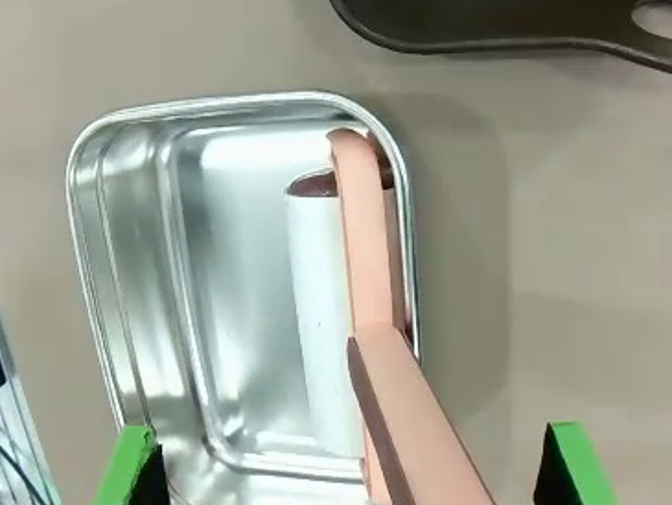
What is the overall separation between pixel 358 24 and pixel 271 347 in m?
0.146

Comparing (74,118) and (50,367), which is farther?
(50,367)

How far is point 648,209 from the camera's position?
0.747ft

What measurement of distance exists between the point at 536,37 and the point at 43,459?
588 mm

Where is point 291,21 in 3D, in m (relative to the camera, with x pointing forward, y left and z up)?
(0.248, 0.018, 0.089)

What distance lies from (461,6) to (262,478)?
0.729 feet

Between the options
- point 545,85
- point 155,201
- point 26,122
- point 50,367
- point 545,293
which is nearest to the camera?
point 545,85

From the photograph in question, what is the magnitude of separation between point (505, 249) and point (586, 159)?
46 millimetres

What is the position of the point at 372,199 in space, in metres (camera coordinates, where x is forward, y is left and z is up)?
(0.203, -0.011, 0.016)

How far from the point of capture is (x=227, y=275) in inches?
11.35

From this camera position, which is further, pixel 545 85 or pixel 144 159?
pixel 144 159

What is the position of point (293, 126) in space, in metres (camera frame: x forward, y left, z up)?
(0.258, 0.017, 0.049)

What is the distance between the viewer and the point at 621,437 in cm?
25.6

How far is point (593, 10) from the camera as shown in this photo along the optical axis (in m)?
0.202

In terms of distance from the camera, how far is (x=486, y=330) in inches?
10.26

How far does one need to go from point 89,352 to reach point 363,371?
0.199m

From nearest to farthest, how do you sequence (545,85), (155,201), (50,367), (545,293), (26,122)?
(545,85)
(545,293)
(155,201)
(26,122)
(50,367)

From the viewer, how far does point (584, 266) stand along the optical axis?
0.791ft

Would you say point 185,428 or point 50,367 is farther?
point 50,367

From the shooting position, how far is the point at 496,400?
0.880ft

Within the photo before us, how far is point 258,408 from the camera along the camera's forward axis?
0.304 metres

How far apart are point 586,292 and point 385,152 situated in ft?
0.342

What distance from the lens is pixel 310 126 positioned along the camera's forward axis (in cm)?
25.6
